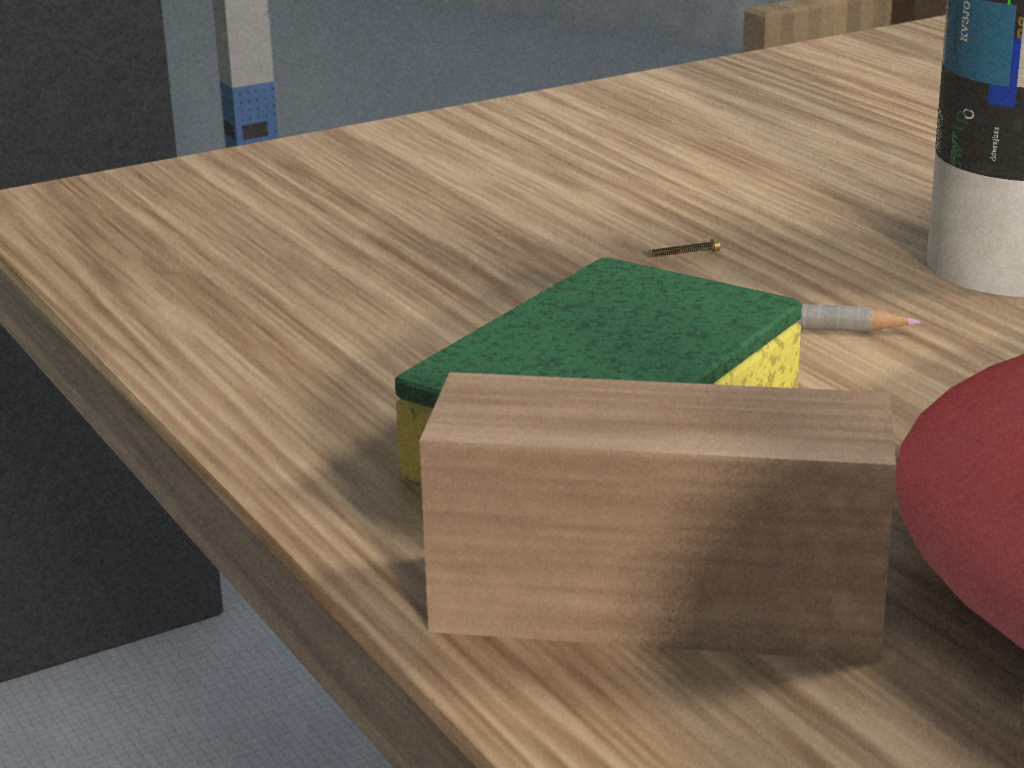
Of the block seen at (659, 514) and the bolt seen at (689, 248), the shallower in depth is the block.
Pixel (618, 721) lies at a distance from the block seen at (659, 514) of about 4.6 centimeters.
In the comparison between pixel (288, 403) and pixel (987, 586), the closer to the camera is pixel (987, 586).
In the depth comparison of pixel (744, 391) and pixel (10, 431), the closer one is pixel (744, 391).
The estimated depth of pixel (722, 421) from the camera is 41.1 centimeters.
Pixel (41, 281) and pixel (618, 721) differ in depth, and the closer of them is pixel (618, 721).
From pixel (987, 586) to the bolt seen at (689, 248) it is 25.6 centimeters.
